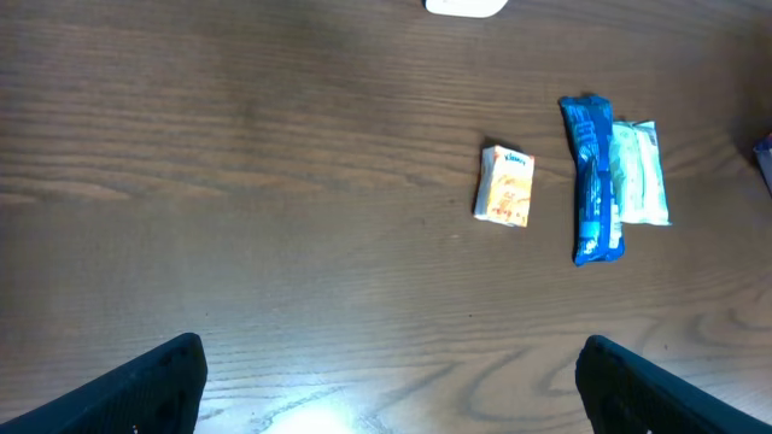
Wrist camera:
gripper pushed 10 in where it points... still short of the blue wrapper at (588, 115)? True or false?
true

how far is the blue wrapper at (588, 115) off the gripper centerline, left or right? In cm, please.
23 right

